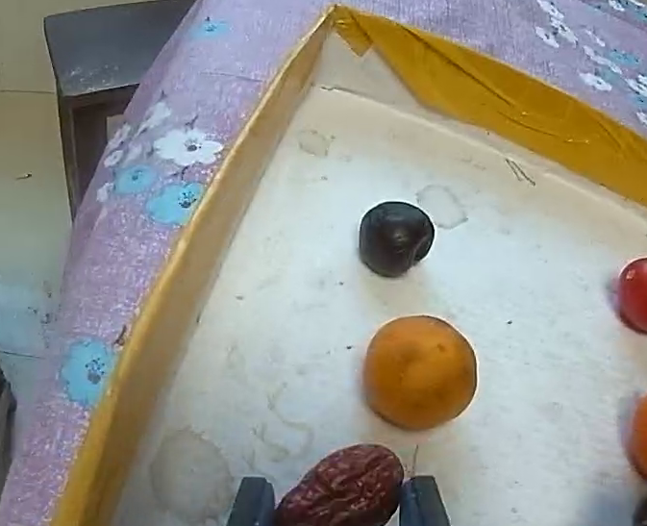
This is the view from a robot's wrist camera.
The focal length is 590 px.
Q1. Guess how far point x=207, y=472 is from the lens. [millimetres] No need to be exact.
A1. About 141 mm

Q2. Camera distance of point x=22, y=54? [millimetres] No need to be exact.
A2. About 1308 mm

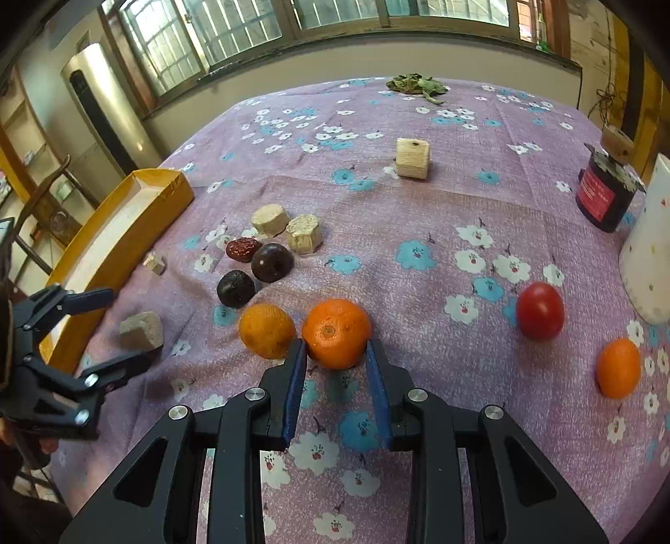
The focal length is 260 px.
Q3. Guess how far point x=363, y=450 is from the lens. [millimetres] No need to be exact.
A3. About 104 mm

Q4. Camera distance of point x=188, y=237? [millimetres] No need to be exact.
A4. About 235 mm

